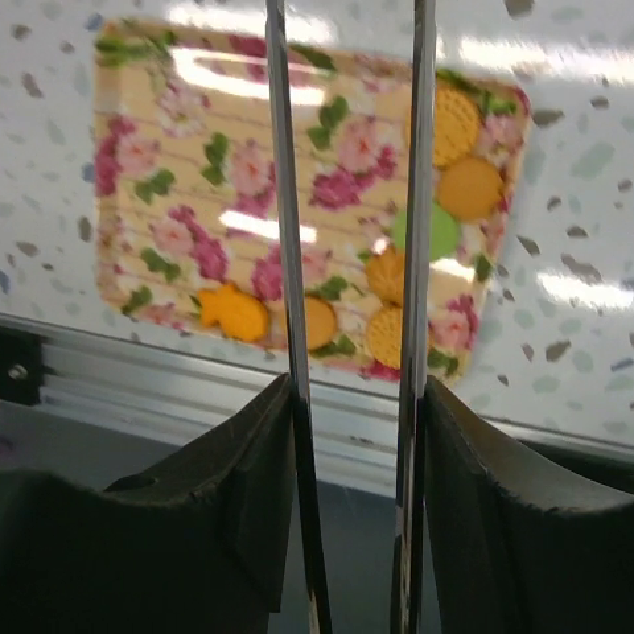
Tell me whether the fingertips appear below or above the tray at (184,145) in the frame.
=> In the frame, the fingertips are below the tray at (184,145).
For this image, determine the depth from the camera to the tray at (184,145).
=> About 372 millimetres.
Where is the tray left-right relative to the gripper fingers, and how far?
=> Something like 128 millimetres to the left.
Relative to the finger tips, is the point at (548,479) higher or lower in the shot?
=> In the shot, the point at (548,479) appears lower than the finger tips.
